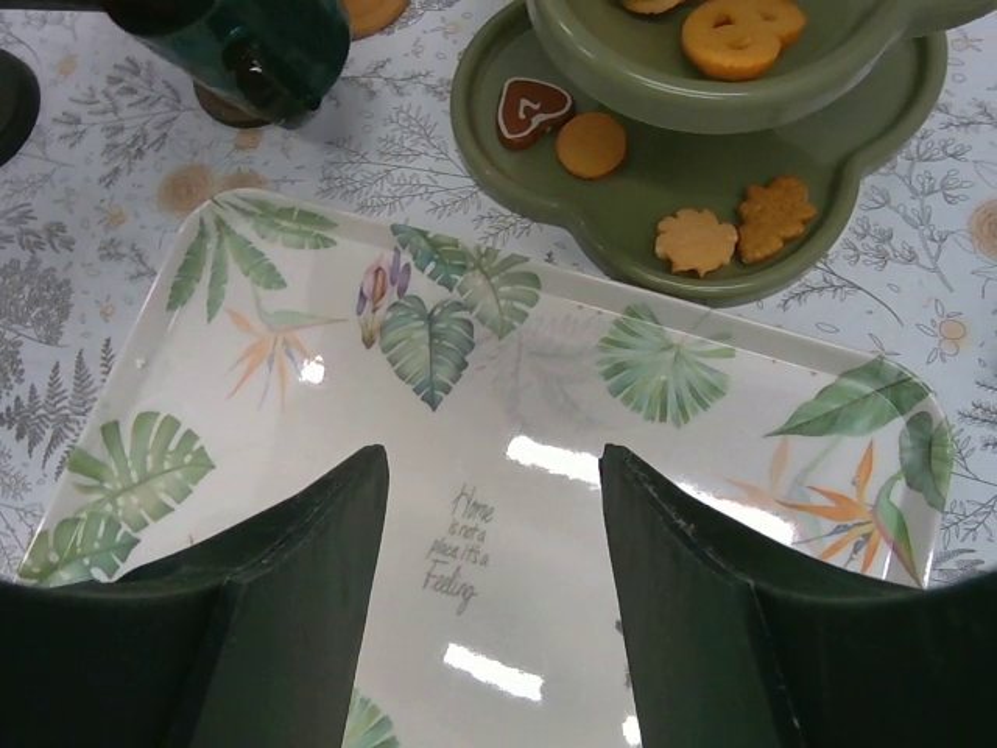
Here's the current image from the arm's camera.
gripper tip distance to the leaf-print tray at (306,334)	24.7 cm
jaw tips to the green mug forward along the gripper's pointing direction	23.4 cm
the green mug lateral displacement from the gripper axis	Left 11.2 cm
